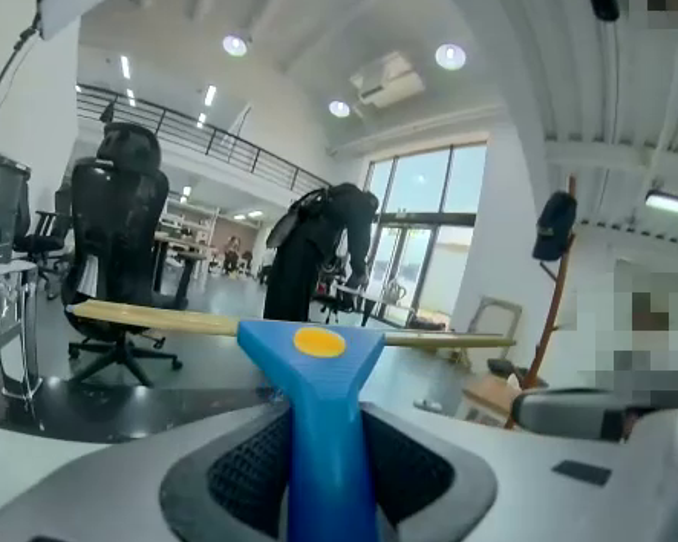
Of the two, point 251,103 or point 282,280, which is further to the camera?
point 251,103

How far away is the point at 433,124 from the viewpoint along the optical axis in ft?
15.64

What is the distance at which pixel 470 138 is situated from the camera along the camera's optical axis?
173.95 inches

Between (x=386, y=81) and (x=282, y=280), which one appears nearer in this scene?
(x=282, y=280)

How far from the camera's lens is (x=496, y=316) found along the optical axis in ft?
10.68

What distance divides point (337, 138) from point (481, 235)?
551.7cm

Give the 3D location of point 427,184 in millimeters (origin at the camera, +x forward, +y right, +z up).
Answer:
(5344, 2171, 2127)

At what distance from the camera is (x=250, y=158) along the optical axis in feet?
19.29

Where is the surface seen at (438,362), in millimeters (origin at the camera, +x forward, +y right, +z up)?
(3268, 1553, -1390)

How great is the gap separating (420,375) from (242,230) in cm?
661.8

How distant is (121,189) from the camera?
619 millimetres

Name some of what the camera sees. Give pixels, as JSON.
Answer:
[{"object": "blade", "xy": [156, 320]}, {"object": "handle", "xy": [323, 475]}]

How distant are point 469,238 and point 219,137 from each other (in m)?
6.60

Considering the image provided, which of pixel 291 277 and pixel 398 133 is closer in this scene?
pixel 291 277

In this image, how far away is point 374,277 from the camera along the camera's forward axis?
238.53 inches

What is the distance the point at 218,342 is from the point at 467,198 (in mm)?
5133

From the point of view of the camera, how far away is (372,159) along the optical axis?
6.68m

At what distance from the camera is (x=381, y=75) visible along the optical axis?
13.271 feet
